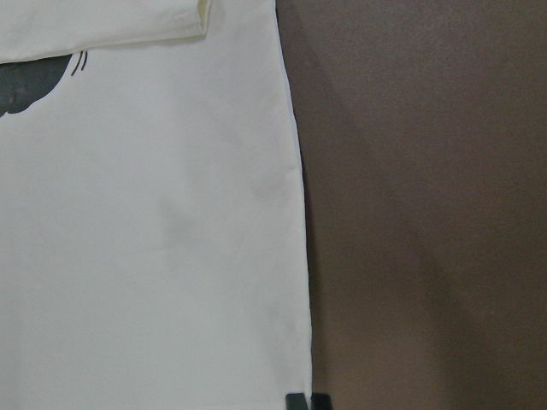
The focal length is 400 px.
Tell me the distance from the viewpoint to the spot at (116, 285). Answer in inches.
Answer:
10.2
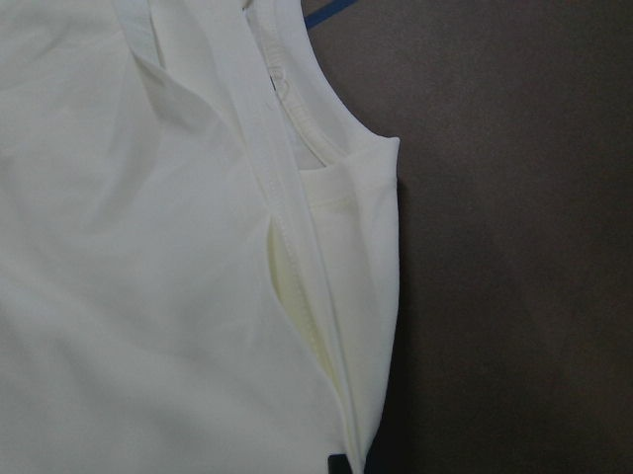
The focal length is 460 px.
Tell me the distance from the viewpoint to the spot at (276, 422). Answer in inches.
Answer:
8.2
